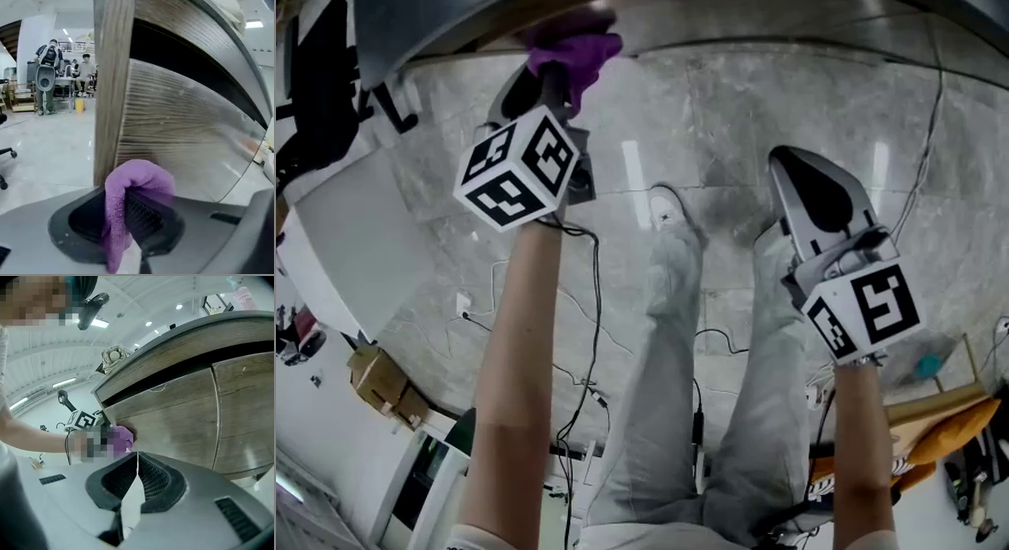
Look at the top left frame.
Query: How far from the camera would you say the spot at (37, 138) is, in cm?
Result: Somewhere near 89.2 cm.
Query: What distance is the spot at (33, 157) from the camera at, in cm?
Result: Roughly 63.8 cm from the viewpoint.
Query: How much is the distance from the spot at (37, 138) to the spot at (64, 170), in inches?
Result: 28.0 in or so.
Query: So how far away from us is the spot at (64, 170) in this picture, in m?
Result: 0.680 m or so.
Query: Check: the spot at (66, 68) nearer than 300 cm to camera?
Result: Yes
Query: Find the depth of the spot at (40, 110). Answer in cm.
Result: Somewhere near 148.5 cm.
